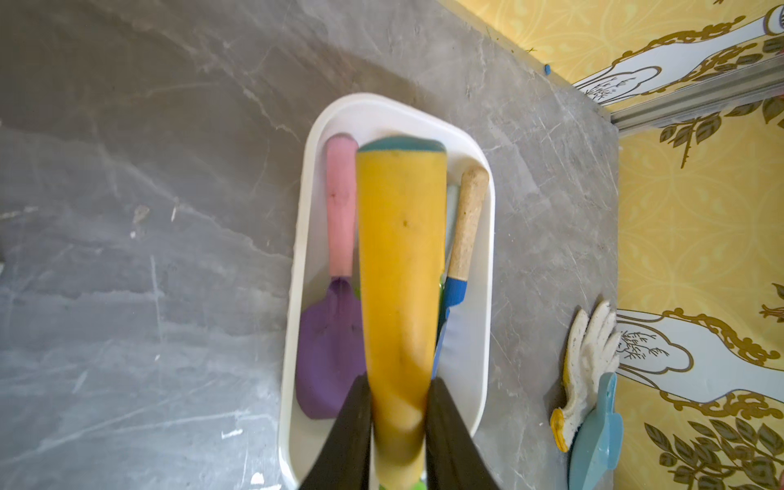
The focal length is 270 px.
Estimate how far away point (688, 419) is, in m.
0.47
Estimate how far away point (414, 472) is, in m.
0.09
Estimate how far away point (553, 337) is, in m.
0.40
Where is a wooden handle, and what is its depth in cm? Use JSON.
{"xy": [475, 179], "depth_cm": 22.2}
